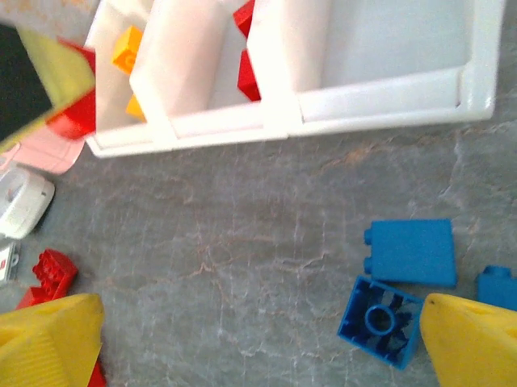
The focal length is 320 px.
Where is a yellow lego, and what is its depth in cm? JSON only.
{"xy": [128, 43], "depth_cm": 33.1}
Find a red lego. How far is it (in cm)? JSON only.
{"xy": [246, 84], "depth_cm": 25.3}
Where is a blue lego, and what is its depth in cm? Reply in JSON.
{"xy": [381, 318], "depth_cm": 15.4}
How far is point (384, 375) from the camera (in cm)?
17.5
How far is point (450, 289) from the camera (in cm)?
17.2
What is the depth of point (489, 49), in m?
0.148
